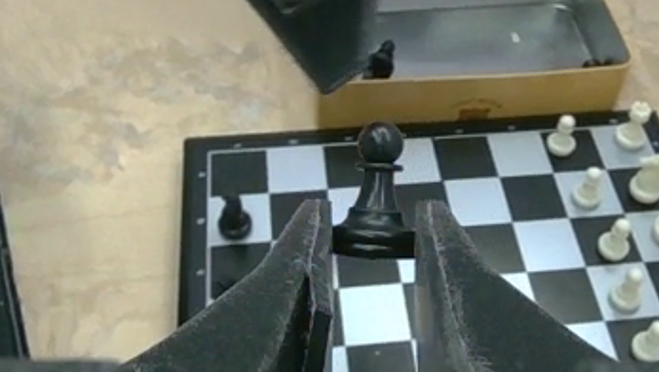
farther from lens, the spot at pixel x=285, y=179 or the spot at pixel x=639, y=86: the spot at pixel x=639, y=86
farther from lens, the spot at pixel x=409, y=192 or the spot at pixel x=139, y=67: the spot at pixel x=139, y=67
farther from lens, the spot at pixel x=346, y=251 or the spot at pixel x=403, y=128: the spot at pixel x=403, y=128
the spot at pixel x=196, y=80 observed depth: 52.6cm
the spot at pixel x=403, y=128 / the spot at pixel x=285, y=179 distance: 7.7cm
